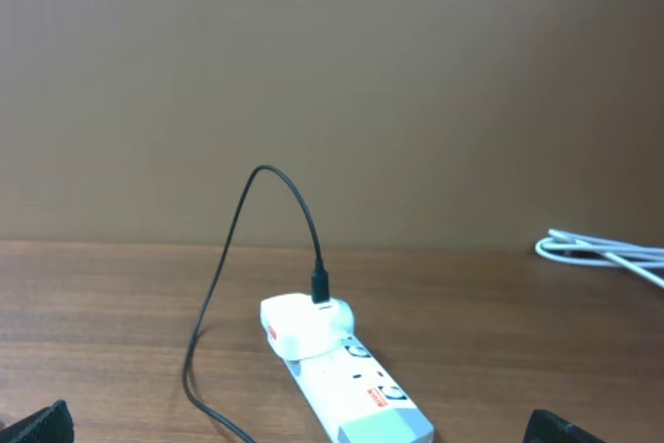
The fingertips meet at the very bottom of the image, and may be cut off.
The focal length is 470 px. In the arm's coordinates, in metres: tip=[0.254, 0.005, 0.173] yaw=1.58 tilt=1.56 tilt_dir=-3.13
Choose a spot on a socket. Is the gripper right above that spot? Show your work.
Socket: at (355, 394)
Where the gripper would land: below the image
Gap right in the image: about 0.044 m
Gap up in the image: about 0.194 m
Image right, in the arm's axes = (cos(yaw), sin(yaw)) = (cos(1.58), sin(1.58)) = (-0.009, 1.000)
Image up, in the arm's axes = (-sin(yaw), cos(yaw)) = (-1.000, -0.009)
Move = gap right * image right + gap up * image up = 0.044 * (-0.009, 1.000) + 0.194 * (-1.000, -0.009) = (-0.194, 0.042) m
Goal = tip + move = (0.254, 0.005) + (-0.194, 0.042) = (0.060, 0.047) m
Distance to move = sqrt((-0.194)^2 + 0.042^2) = 0.198 m
Lined up (within 0.02 m)? 0.198 >= 0.02, so no
